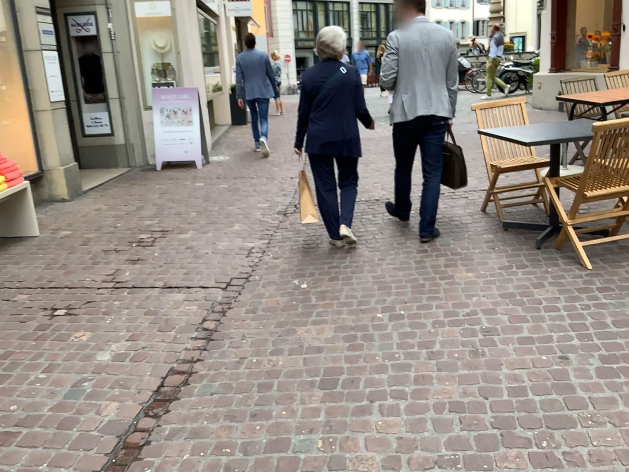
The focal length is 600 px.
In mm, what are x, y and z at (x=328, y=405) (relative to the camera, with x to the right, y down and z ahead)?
(58, 727, 2561)

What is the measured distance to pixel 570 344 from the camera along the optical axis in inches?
110

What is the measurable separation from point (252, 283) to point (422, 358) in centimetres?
155

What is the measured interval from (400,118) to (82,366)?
2693 mm

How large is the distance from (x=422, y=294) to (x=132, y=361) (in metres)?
1.69

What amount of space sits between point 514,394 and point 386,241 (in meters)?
2.26

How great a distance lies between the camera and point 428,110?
427cm

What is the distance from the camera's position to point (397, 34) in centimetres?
422

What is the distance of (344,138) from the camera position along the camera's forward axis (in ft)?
13.9

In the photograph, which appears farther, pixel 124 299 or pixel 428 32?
pixel 428 32

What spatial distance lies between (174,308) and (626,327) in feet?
8.31

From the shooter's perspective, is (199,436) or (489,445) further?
(199,436)

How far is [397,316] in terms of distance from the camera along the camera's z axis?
332cm

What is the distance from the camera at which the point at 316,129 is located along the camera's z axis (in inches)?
167

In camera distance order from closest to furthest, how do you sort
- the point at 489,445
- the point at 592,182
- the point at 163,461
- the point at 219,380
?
the point at 489,445 < the point at 163,461 < the point at 219,380 < the point at 592,182

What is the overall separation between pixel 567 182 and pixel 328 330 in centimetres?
176

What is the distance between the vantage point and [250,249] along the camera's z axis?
187 inches

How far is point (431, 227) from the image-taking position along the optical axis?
4477 millimetres

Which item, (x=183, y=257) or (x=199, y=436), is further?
(x=183, y=257)

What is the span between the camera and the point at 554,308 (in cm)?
318

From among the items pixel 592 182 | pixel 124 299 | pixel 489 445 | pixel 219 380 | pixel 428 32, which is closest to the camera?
pixel 489 445

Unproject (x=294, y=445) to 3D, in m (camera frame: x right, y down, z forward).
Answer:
(-0.08, 0.82, 2.34)

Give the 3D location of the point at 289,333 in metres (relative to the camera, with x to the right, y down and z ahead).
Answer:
(-0.14, 0.53, 3.28)
